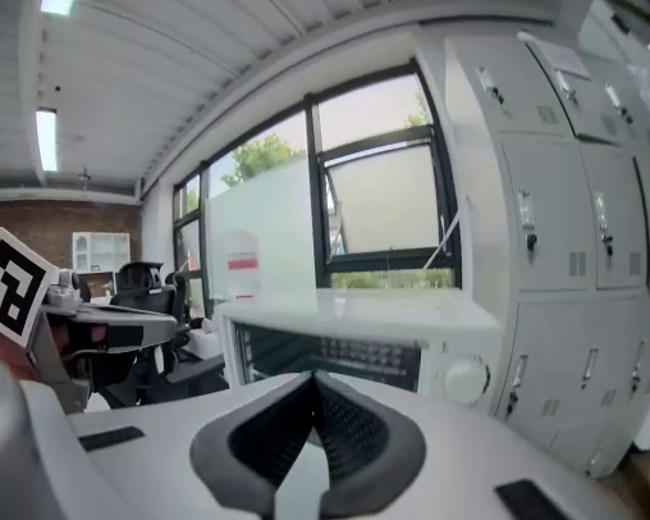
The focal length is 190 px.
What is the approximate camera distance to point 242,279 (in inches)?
44.64

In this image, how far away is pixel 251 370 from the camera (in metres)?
0.34

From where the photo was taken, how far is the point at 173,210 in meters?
2.59

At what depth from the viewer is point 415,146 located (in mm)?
1187

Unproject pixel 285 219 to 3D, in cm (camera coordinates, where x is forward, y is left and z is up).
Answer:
(162.8, 33.2, 34.8)

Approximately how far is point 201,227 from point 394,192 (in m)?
2.21

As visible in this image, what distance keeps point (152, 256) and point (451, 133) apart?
12.620 feet

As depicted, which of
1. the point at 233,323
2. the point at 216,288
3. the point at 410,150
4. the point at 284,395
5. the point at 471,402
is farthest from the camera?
the point at 216,288

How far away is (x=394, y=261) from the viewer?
1.21m

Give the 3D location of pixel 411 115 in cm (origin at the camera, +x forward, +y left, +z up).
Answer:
(117.2, -61.8, 103.6)

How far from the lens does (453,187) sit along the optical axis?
1024 mm

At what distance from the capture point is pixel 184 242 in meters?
2.53

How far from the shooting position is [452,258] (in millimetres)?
1046

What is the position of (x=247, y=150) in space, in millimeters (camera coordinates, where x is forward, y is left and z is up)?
(1883, 822, 1201)

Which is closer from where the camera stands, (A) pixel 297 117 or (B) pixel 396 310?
(B) pixel 396 310

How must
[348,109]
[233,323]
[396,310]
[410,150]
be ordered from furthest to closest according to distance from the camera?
[348,109]
[410,150]
[233,323]
[396,310]

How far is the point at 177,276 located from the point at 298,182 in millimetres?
1703

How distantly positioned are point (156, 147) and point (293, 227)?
2469 mm

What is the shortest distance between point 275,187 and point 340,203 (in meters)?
0.64

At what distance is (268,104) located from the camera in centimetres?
151.3

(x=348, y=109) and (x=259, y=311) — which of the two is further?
(x=348, y=109)

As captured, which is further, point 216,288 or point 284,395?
point 216,288

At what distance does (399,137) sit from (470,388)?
146.2 centimetres
